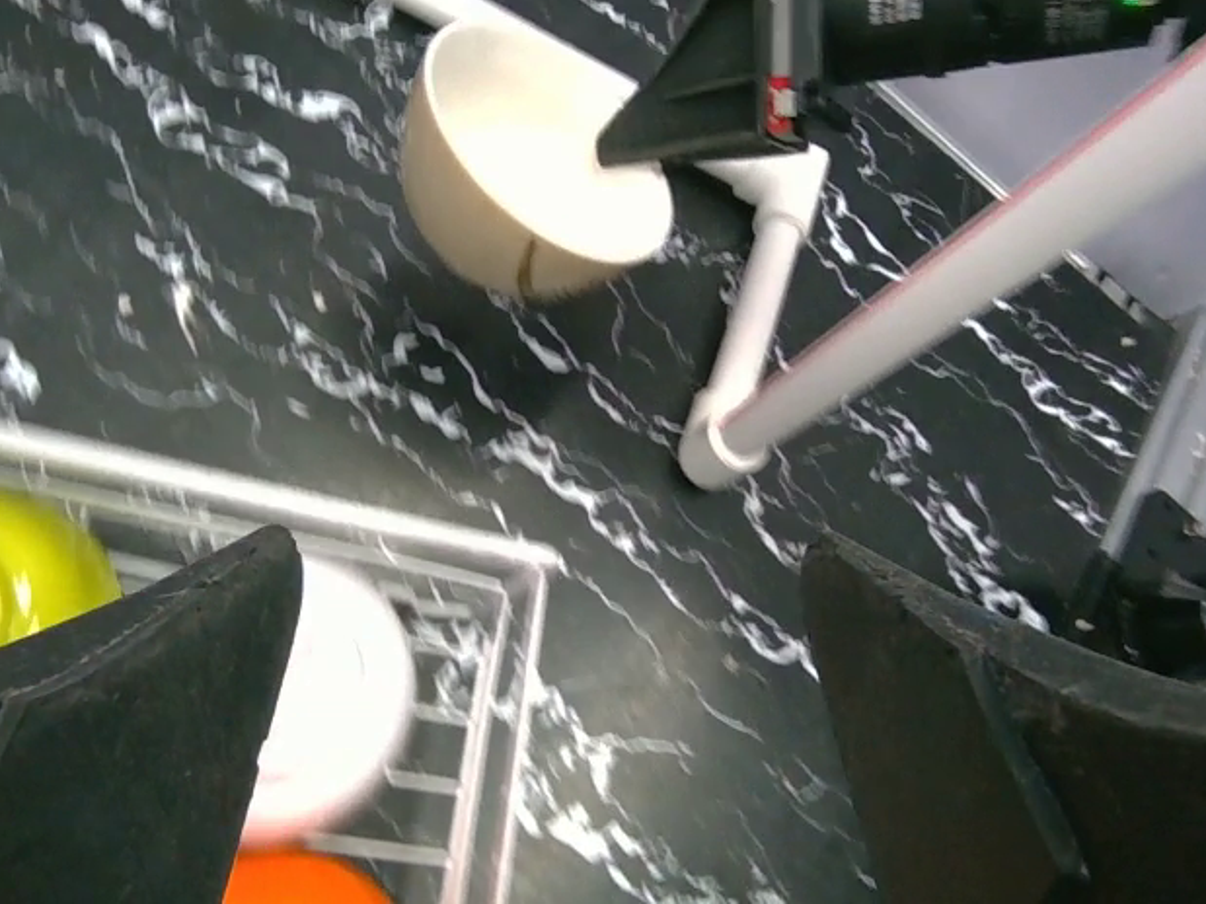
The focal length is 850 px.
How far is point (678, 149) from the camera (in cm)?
35.1
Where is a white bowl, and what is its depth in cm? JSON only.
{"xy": [482, 125], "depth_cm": 36.0}
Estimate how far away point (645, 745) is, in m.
0.407
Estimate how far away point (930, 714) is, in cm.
9.9
